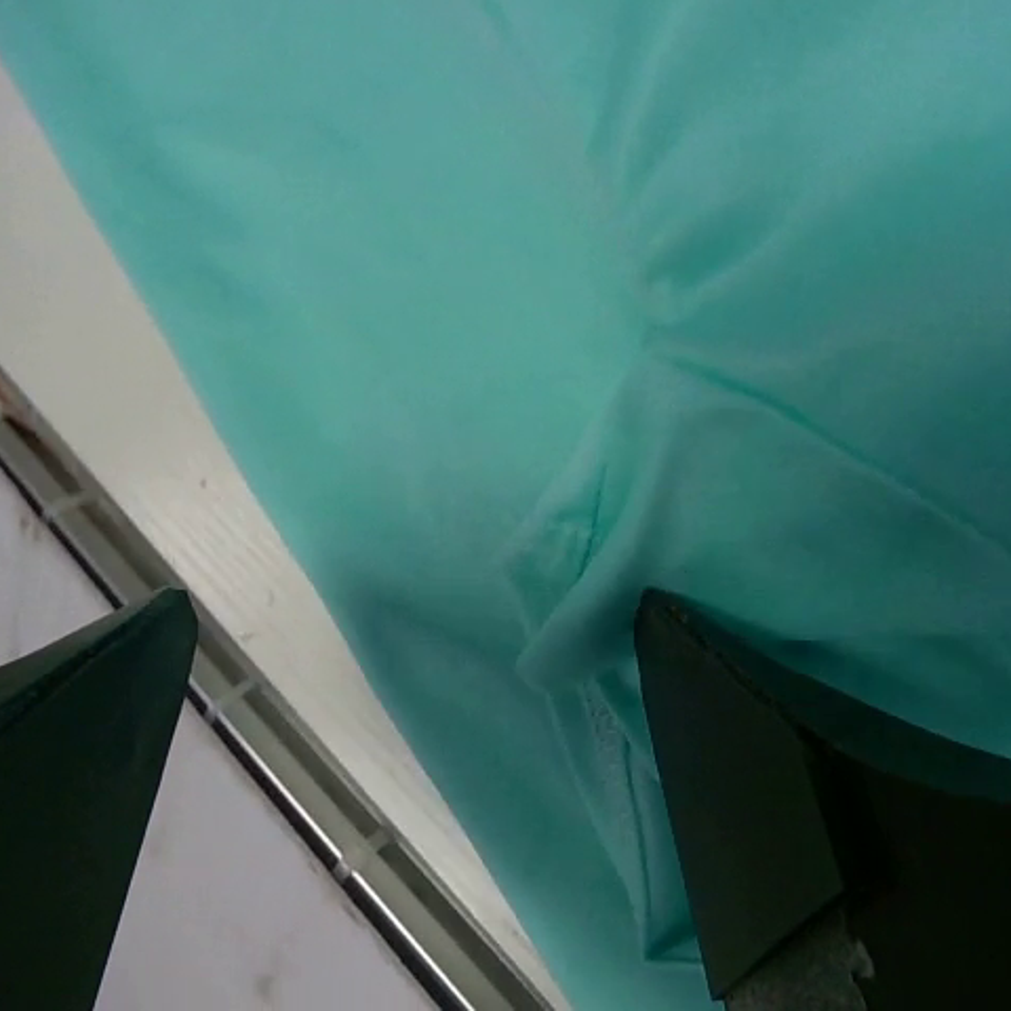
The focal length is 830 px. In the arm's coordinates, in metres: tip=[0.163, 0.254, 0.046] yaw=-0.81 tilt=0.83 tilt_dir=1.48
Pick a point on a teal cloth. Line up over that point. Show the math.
Teal cloth: pixel (559, 306)
Spot straight below the gripper: (502, 564)
Error right in the image ~ 0.011 m
Error up in the image ~ 0.052 m
Image right, in the arm's axes = (cos(yaw), sin(yaw)) = (cos(-0.81), sin(-0.81)) = (0.689, -0.724)
Image up, in the arm's axes = (-sin(yaw), cos(yaw)) = (0.724, 0.689)
Move = error right * image right + error up * image up = 0.011 * (0.689, -0.724) + 0.052 * (0.724, 0.689) = (0.045, 0.028) m
Target = tip + move = (0.163, 0.254) + (0.045, 0.028) = (0.208, 0.282) m
Distance to move = sqrt(0.045**2 + 0.028**2) = 0.053 m
Lined up before the move (within 0.02 m)? 0.053 >= 0.02, so no
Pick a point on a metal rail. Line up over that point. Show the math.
Metal rail: pixel (456, 959)
Spot straight below the gripper: (502, 564)
Error right in the image ~ -0.017 m
Error up in the image ~ -0.123 m
Image right, in the arm's axes = (cos(yaw), sin(yaw)) = (cos(-0.81), sin(-0.81)) = (0.689, -0.724)
Image up, in the arm's axes = (-sin(yaw), cos(yaw)) = (0.724, 0.689)
Move = error right * image right + error up * image up = -0.017 * (0.689, -0.724) + (-0.123) * (0.724, 0.689) = (-0.101, -0.072) m
Target = tip + move = (0.163, 0.254) + (-0.101, -0.072) = (0.062, 0.182) m
Distance to move = sqrt((-0.101)**2 + (-0.072)**2) = 0.124 m
Lined up before the move (within 0.02 m)? 0.124 >= 0.02, so no
